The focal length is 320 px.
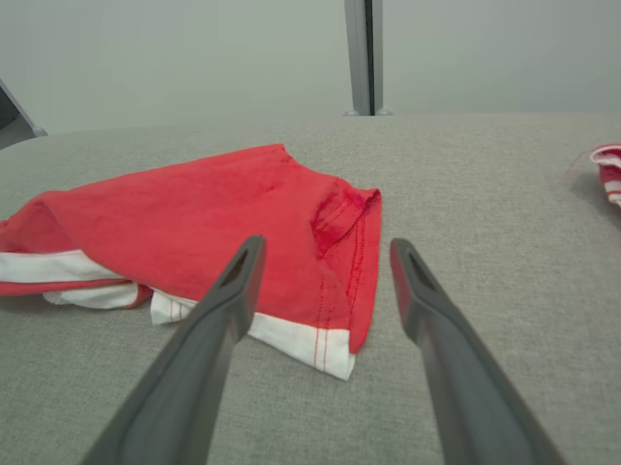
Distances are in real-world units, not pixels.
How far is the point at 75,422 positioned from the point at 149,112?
0.808 m

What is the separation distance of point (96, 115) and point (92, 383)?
91.1cm

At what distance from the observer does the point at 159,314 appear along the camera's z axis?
190 mm

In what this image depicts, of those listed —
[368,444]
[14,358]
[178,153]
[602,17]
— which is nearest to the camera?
[368,444]

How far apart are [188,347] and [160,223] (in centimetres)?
16.4

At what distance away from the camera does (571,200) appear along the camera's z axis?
21.7 cm

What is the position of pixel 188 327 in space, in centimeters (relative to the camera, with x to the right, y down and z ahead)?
(-2.8, 2.1, 7.4)

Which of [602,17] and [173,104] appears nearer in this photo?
[602,17]

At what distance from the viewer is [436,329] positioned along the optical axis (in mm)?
71

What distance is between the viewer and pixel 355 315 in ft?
0.581

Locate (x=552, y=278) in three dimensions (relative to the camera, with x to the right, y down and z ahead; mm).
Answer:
(143, 27, 176)

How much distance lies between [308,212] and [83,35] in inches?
32.89

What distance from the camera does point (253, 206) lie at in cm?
23.2

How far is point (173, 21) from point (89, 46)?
248mm

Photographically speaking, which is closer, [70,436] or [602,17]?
[70,436]

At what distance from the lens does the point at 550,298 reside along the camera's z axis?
168 millimetres

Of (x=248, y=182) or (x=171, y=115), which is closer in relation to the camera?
(x=248, y=182)

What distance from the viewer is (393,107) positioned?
0.638 meters

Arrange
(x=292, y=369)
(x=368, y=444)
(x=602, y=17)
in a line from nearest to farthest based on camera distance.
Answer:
(x=368, y=444)
(x=292, y=369)
(x=602, y=17)

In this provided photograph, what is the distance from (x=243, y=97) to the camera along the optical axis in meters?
0.713

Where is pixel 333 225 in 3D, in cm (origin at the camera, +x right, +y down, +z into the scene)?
(1.6, -0.5, 21.9)

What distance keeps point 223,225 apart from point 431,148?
0.687 ft

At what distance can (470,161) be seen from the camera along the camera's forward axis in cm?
27.1
